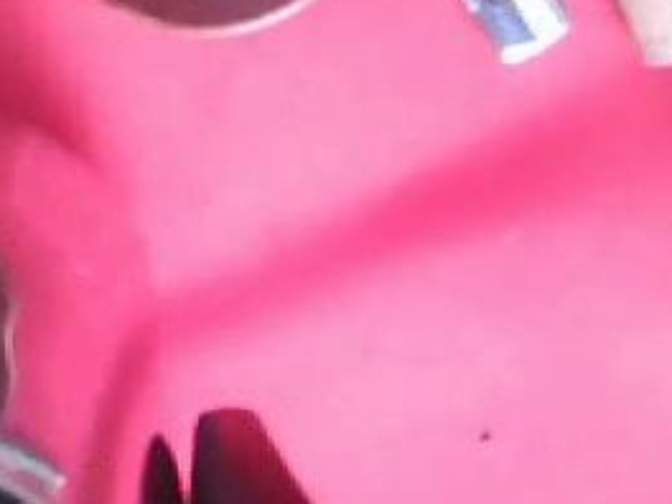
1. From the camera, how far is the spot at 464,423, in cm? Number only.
17.7
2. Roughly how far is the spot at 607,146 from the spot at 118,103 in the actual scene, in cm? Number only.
6.1
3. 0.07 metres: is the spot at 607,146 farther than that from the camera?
yes
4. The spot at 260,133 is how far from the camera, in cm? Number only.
15.5
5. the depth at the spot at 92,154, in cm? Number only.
15.3
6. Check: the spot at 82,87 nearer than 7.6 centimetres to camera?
no
